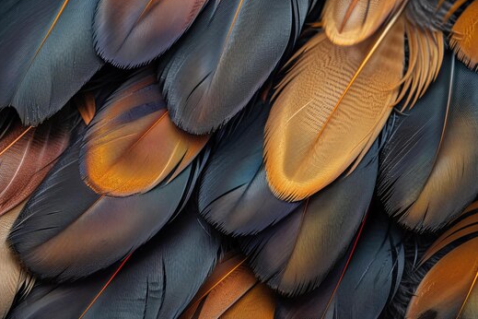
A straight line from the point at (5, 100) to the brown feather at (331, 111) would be 7 centimeters long.
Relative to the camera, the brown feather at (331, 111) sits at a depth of 22 centimeters.
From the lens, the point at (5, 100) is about 21 centimeters away.
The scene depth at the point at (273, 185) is 22 centimeters.
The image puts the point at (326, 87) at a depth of 22 centimeters.
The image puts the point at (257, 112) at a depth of 22 centimeters.
